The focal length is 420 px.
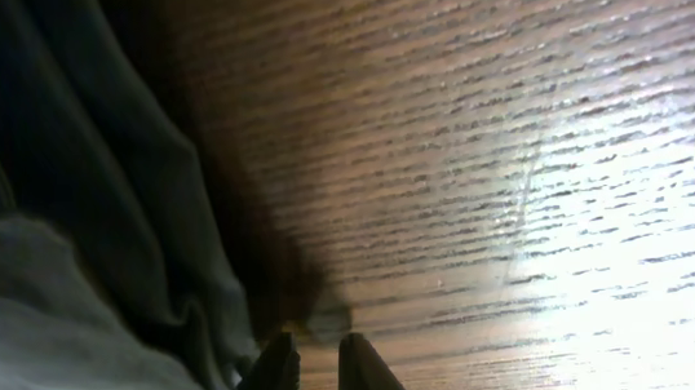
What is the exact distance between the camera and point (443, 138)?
0.247 ft

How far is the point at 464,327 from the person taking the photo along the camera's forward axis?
9.7 centimetres

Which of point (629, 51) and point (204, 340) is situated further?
point (204, 340)

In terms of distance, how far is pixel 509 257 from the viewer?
0.087m

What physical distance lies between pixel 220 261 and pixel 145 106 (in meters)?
0.035

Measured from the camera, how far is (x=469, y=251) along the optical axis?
0.086 metres

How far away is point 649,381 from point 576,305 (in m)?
0.032

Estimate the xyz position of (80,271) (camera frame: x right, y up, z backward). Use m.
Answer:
(-0.058, -0.017, -0.086)

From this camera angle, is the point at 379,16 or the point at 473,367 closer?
the point at 379,16

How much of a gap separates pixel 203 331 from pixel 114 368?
26mm

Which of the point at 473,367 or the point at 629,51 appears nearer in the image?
the point at 629,51

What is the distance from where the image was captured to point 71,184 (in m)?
0.079

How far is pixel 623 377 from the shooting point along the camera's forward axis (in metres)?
0.102

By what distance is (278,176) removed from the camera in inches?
3.13

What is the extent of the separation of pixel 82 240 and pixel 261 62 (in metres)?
0.056

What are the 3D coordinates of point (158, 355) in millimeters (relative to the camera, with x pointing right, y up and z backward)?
(-47, -40, -100)

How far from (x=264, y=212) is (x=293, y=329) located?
0.033 meters

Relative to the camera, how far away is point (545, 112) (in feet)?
0.237

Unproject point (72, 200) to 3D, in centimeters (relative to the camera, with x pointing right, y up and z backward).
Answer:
(-5.6, -0.1, -8.1)

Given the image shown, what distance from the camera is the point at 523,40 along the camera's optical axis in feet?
0.220

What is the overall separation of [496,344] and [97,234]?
0.092 m
